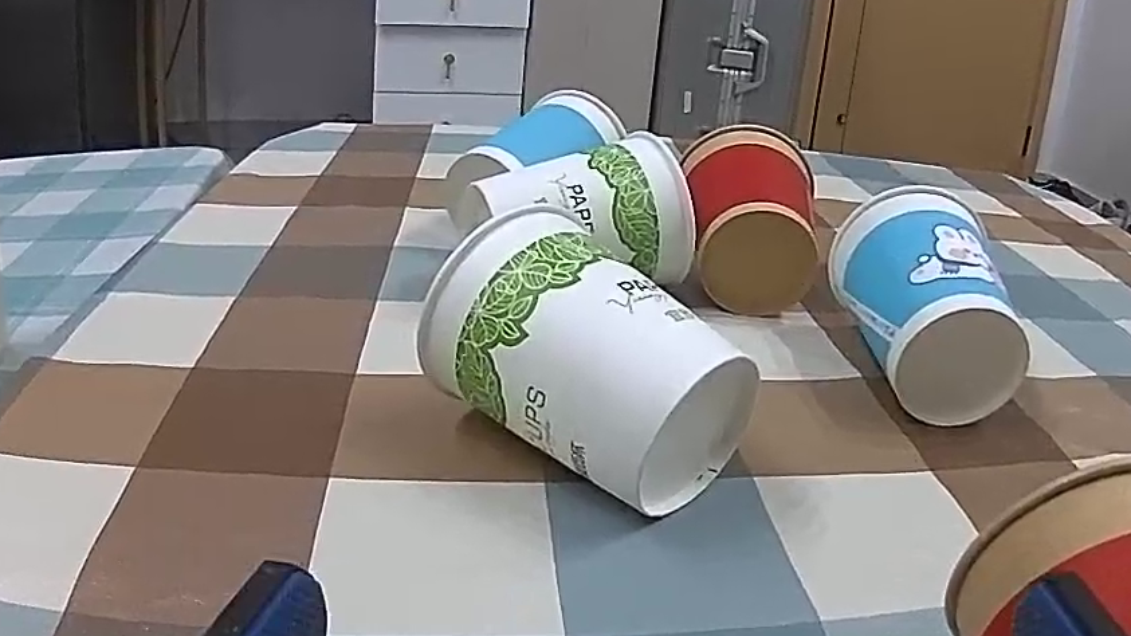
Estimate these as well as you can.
1. Would denying that the white-and-green cup at (x=557, y=340) is to the right of the red cup at (x=751, y=188) be a mistake?
no
2. A robot computes the horizontal offset from the blue cup at (x=915, y=273) to the white-and-green cup at (x=557, y=340) in image pixels, with x increasing rightward. Is that offset negative or positive?
negative
3. If a flash went off at the camera, which object would its light reach first, the red cup at (x=751, y=188) or the white-and-green cup at (x=557, y=340)?
the white-and-green cup
4. With a depth crop keeping only points farther than some threshold, which of the red cup at (x=751, y=188) or the white-and-green cup at (x=557, y=340) could be kept while the other is removed?
the red cup
